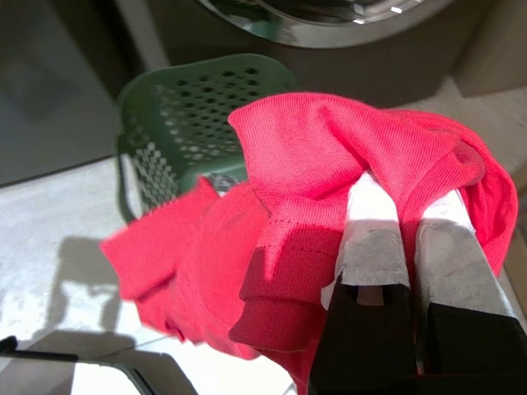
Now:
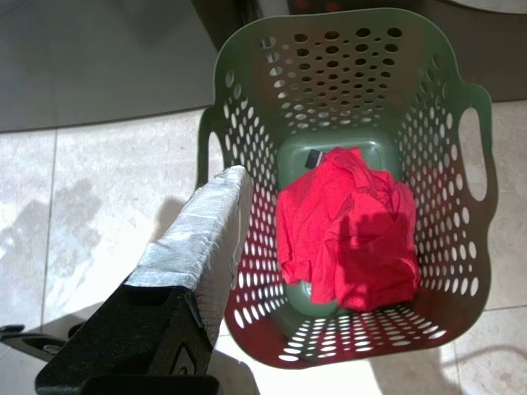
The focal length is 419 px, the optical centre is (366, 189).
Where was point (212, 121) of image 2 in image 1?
[121, 146]
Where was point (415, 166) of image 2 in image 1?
hidden
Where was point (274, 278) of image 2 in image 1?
hidden
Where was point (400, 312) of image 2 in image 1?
hidden
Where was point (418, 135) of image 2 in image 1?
hidden
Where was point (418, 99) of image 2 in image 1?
hidden
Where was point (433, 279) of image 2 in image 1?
hidden
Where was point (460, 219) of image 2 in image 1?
hidden
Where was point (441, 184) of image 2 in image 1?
hidden
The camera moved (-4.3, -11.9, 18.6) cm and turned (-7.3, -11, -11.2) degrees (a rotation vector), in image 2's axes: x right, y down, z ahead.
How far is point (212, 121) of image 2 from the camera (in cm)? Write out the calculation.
Match in image 1: (121, 146)
Lens distortion: small
Corrected for the turn = (121, 146) rotated by (7.3, 11, 11.2) degrees = (231, 60)
Parallax in y = 60 - 121 = -61 px
Pixels from centre = 60 - 189 = -129 px
Depth = (focal length * move down - pixels from centre * move ahead) / parallax = (419 * (-11.9) - (-129) * 18.6) / (-61) = (-4986.1 - (-2399.4)) / (-61) = -2586.7 / (-61) = 42.4 cm
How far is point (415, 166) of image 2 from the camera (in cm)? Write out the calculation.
Match in image 1: hidden, so can't triangulate
Depth ≈ 64.0 cm
